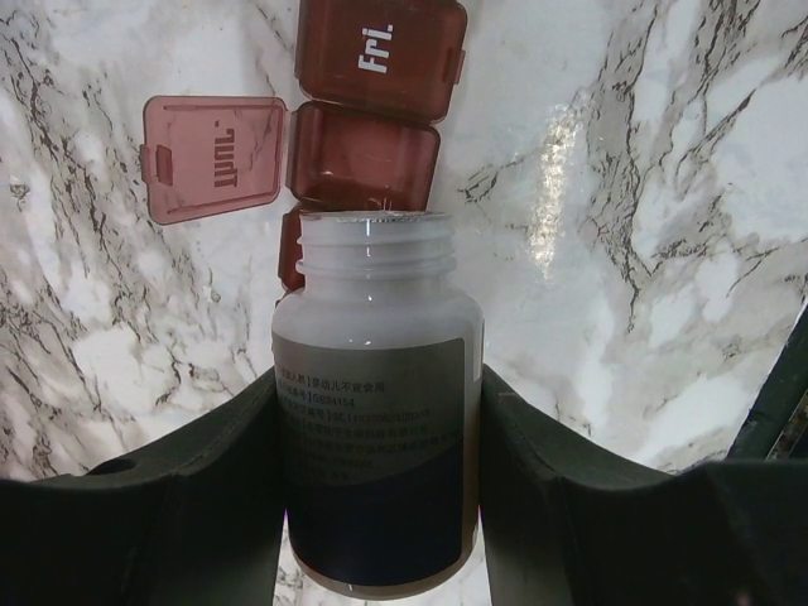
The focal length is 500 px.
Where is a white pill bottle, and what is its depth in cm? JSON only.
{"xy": [376, 344], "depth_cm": 9.6}
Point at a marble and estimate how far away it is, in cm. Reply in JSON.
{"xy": [621, 182], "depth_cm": 15.6}
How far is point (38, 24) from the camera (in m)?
0.137
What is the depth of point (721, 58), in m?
0.138
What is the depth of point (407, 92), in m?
0.123
